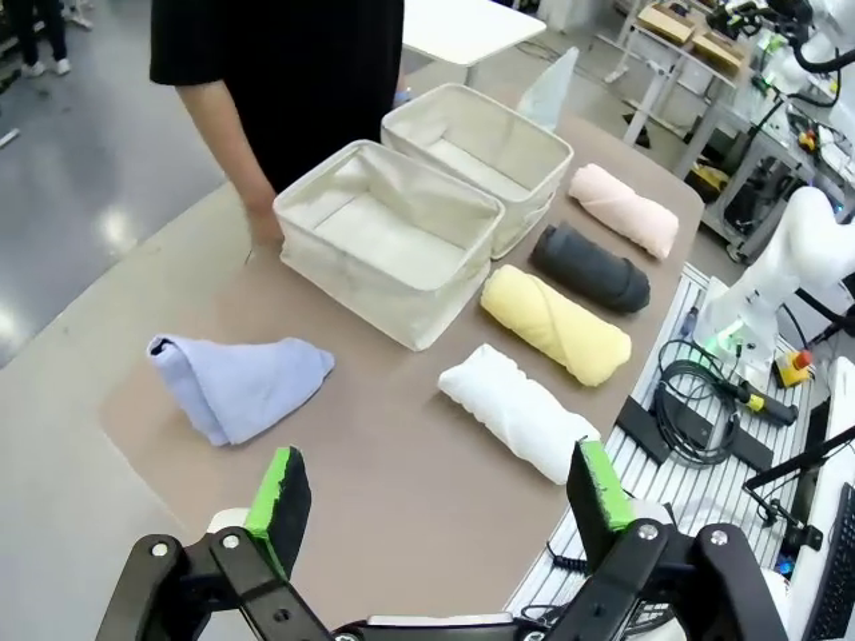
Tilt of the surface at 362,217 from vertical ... 88°
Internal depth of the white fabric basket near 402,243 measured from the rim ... 12 centimeters
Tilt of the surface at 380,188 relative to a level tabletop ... 85°
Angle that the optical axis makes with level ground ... 57°
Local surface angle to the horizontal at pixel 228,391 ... 67°
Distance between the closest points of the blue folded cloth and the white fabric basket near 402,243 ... 8 centimeters
